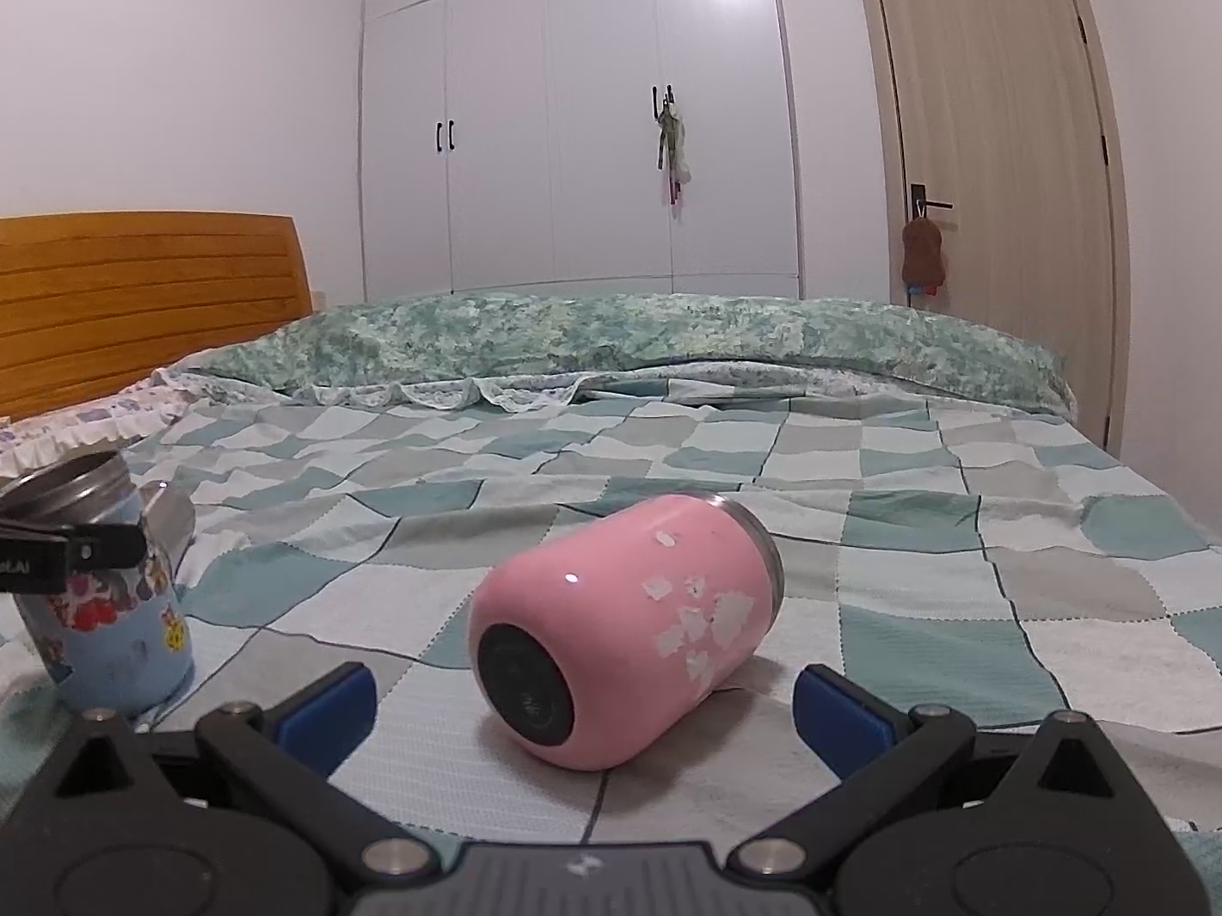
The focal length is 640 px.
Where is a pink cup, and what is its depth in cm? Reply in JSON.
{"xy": [629, 636], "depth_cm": 19.2}
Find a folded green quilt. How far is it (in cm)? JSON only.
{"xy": [629, 343], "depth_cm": 100.2}
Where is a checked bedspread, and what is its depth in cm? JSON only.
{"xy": [928, 515], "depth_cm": 41.8}
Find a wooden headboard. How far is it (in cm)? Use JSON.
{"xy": [70, 302], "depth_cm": 115.8}
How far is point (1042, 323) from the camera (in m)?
1.69
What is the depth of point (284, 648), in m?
0.30
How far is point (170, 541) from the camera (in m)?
0.38
